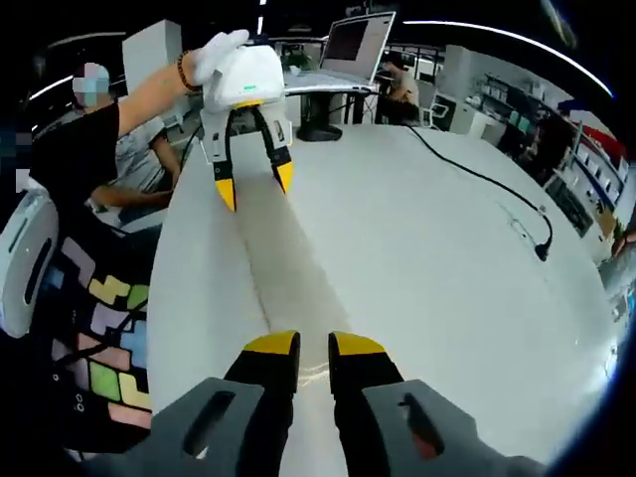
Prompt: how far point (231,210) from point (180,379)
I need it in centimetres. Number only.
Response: 20.7

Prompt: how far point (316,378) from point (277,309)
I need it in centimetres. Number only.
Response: 6.8

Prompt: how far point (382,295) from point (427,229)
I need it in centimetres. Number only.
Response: 12.4

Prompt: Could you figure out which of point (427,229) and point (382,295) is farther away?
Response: point (427,229)

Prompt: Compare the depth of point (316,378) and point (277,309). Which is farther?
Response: point (277,309)

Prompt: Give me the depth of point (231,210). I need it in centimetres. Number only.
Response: 25.6

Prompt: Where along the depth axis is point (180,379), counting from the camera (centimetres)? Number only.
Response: 12.2

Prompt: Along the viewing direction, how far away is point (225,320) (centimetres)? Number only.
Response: 16.5

